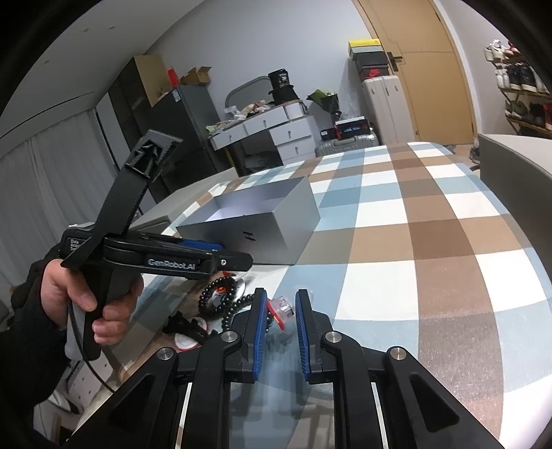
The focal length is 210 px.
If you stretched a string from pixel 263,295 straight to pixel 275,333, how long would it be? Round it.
I get 7cm.

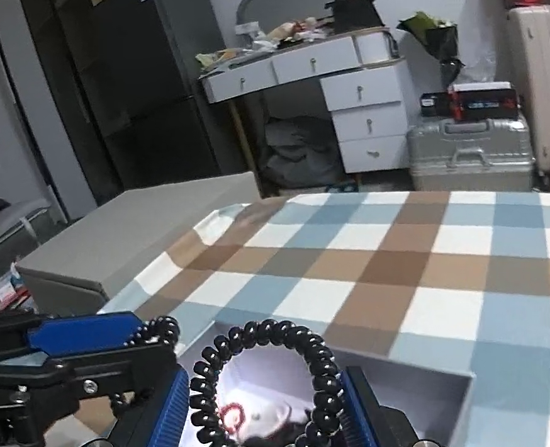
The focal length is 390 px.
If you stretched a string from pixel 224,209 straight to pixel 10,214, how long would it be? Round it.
I get 152cm.

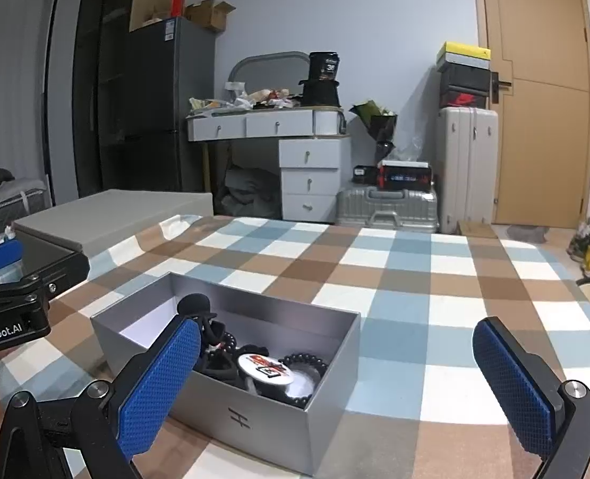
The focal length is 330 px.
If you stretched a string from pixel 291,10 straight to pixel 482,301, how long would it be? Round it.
I get 227cm.

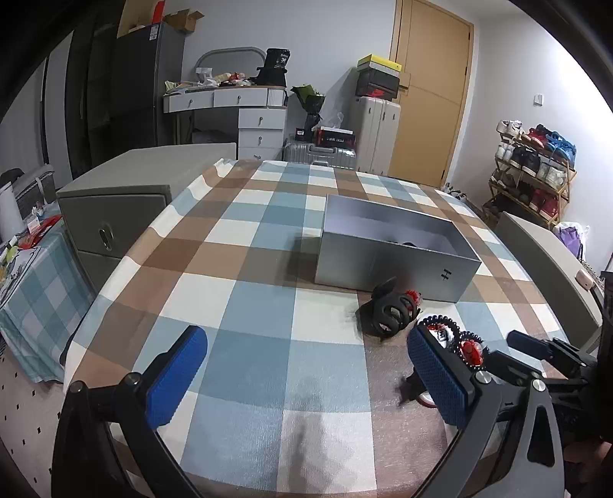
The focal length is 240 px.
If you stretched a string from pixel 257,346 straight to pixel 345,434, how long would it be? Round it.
I get 10cm.

